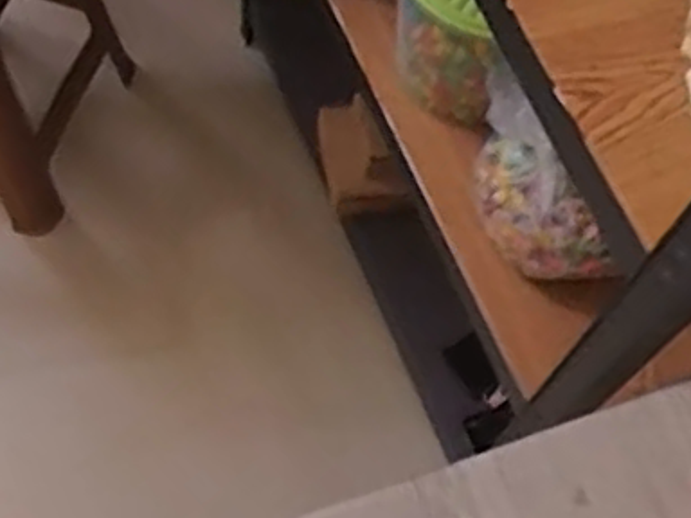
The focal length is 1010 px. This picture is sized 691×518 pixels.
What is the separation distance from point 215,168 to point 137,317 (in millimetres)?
383

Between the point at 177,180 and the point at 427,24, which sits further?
the point at 177,180

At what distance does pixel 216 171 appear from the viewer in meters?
1.83

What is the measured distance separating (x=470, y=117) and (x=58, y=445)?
146.0cm

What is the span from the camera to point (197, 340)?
6.780ft

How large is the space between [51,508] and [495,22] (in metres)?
1.88

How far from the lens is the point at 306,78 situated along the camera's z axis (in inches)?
65.37

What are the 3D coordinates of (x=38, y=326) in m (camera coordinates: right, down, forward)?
(-0.616, 0.135, 1.982)

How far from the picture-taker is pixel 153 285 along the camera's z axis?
1.96 metres

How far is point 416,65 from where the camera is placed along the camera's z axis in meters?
1.09

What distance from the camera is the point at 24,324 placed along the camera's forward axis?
198.0 cm

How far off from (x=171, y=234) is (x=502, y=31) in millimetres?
1192

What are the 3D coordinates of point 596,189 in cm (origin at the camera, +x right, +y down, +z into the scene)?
(17.6, -4.8, 73.3)

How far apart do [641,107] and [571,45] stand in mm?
69

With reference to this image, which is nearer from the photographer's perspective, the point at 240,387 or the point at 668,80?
the point at 668,80

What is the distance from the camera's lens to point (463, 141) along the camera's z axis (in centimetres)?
112.7

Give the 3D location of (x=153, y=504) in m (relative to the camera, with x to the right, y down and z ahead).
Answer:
(-0.436, 0.558, 2.246)

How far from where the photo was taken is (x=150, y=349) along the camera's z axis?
206.9cm

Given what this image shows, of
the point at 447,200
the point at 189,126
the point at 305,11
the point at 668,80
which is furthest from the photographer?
the point at 189,126

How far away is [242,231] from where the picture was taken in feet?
6.37

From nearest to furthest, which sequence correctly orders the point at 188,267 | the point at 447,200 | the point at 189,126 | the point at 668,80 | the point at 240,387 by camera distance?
1. the point at 668,80
2. the point at 447,200
3. the point at 189,126
4. the point at 188,267
5. the point at 240,387

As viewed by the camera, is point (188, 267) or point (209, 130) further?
point (188, 267)

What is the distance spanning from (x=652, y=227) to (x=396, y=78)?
0.49m
